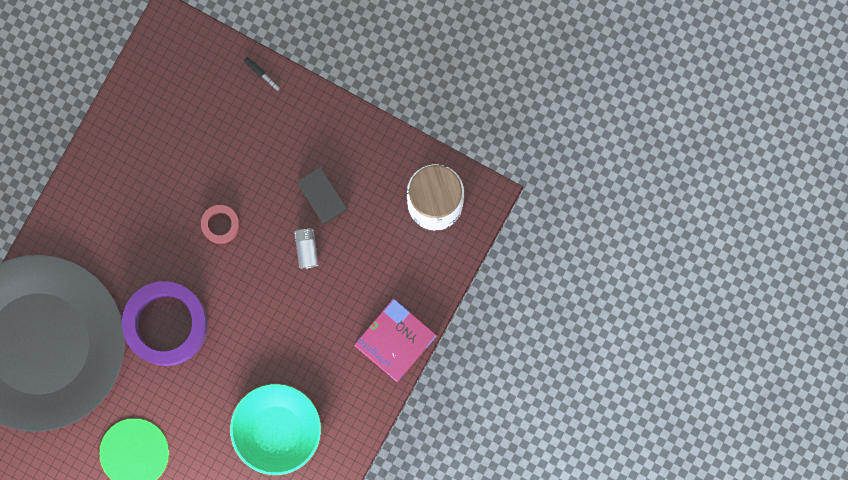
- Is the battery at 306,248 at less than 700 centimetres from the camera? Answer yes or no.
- Yes.
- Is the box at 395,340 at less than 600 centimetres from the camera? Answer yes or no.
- Yes.
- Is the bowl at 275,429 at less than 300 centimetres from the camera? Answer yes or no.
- No.
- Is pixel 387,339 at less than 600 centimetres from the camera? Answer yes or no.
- Yes.
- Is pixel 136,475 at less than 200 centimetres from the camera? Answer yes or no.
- No.
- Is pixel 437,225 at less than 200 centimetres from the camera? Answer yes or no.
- No.
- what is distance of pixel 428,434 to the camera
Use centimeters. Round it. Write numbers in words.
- Four hundred thirty-four centimetres.
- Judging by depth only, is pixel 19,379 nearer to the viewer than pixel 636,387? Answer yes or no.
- Yes.
